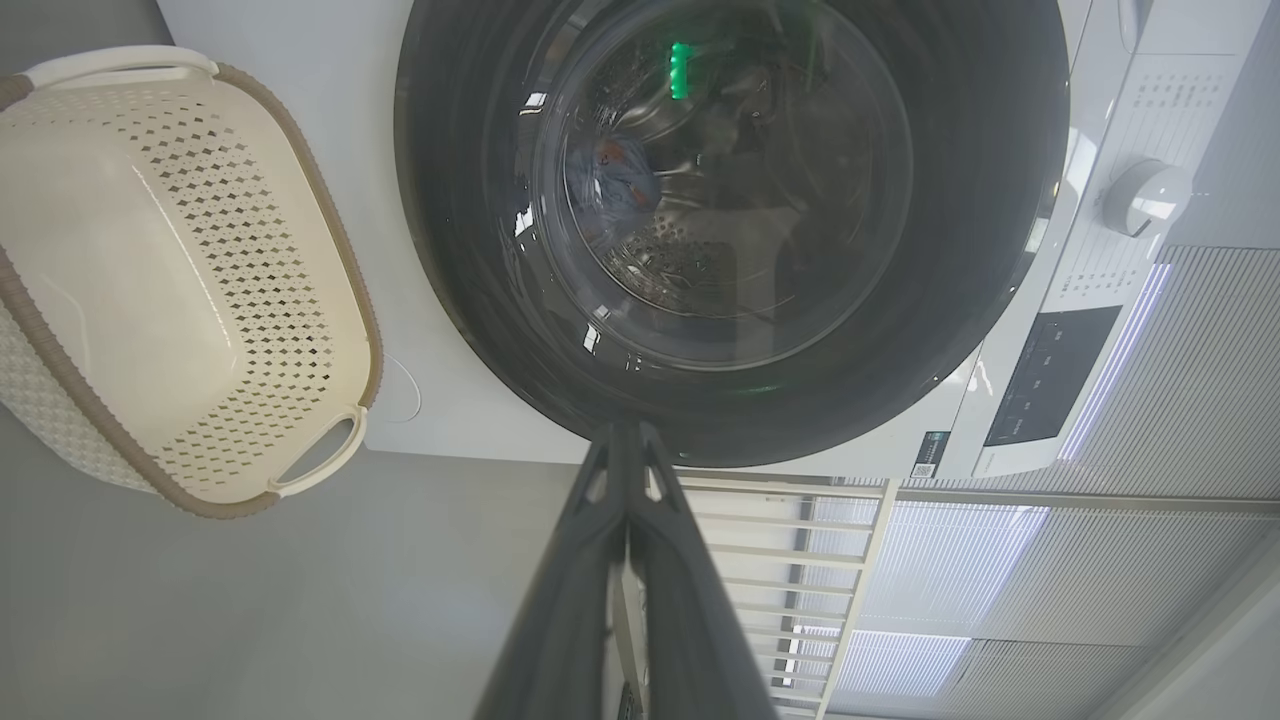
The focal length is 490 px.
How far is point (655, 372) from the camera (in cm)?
44.4
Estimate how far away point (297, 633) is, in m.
0.52
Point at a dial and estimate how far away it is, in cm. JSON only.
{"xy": [1144, 194], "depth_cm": 32.7}
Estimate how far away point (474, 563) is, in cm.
92.5
